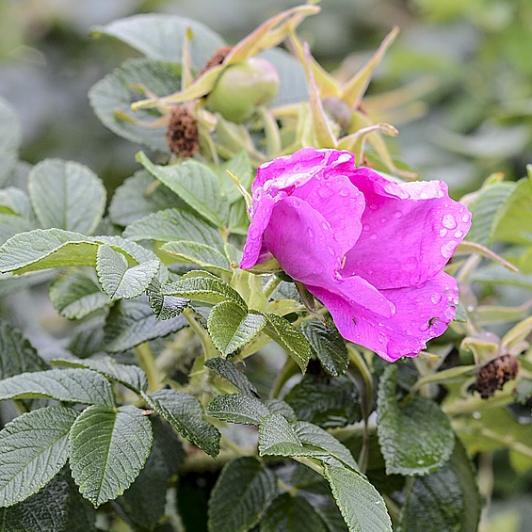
how far away is the green leaf at column 10, row 523 from the camera in this shot
Measure in cm. A rough figure will do.
=> 37cm
Quick one: depth of the veined leaf at column 108, row 450 in cm? A rough figure will do.
=> 36cm
i need the depth for the small green fruit
Measure in cm. A rough figure will do.
=> 41cm
The pink rose flower at column 362, row 247 is how far from the camera in cm? A rough figure will do.
=> 38cm
What's the spatial distance between the small green fruit at column 243, row 88 and the pink rose flower at column 362, row 247 in cm? A rough figure will do.
=> 6cm
